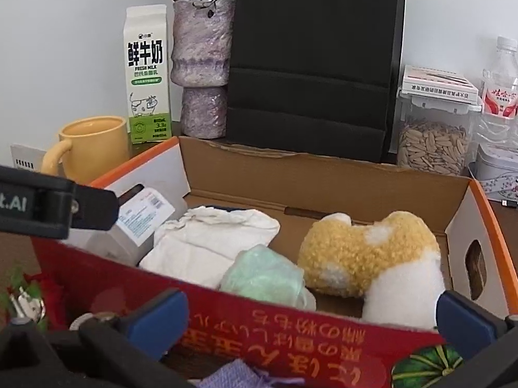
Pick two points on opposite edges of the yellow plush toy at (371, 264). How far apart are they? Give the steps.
True span ≈ 10.1 cm
Endpoints: (298, 256), (442, 273)
Span in the image = sqrt((442 - 298)^2 + (273 - 256)^2) = 145 px
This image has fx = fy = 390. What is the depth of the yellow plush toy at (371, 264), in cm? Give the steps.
Distance = focal length * true span / span in the image = 390 * 10.1 / 145 = 27.2 cm
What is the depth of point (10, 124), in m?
1.007
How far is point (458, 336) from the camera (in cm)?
11.1
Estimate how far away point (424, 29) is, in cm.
56.1
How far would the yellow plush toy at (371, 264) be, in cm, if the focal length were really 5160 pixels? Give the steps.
Distance = focal length * true span / span in the image = 5160 * 10.1 / 145 = 359.4 cm
